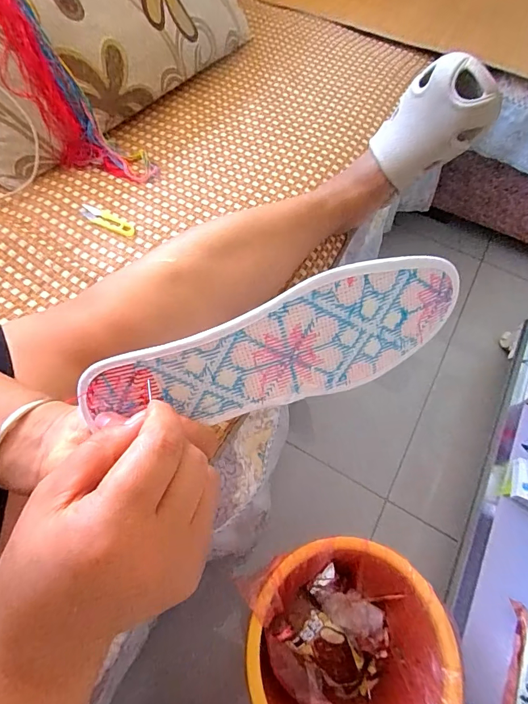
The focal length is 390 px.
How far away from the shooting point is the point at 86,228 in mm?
568

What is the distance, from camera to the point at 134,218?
1.920 feet

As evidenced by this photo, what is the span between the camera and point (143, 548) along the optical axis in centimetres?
15.7

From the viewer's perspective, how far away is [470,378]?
1147mm

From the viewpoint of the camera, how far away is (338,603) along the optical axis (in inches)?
23.88

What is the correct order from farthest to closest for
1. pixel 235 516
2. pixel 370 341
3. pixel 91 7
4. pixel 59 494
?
pixel 91 7, pixel 235 516, pixel 370 341, pixel 59 494

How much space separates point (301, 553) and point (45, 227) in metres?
0.579

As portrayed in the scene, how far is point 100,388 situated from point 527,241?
52.40 inches

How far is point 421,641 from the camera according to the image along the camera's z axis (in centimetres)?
51.1

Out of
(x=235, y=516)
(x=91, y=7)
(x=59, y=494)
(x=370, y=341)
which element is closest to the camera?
(x=59, y=494)

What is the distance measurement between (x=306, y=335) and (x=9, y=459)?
0.206m

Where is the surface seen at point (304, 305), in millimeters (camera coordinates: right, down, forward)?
(23, -27, 230)

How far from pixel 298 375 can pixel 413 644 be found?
48.7 cm

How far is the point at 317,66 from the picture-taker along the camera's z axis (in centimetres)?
85.2

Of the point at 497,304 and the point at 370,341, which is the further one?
the point at 497,304

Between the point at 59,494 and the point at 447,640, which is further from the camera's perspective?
the point at 447,640

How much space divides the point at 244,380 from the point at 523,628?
2.130 feet

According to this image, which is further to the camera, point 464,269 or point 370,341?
point 464,269

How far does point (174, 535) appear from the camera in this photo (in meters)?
0.169

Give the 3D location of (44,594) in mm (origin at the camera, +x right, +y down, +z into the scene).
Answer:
(-85, 94, 152)

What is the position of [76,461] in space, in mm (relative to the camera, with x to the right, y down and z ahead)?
(-88, 51, 185)

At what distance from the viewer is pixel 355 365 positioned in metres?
0.262

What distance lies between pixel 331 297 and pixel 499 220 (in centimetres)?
119.8
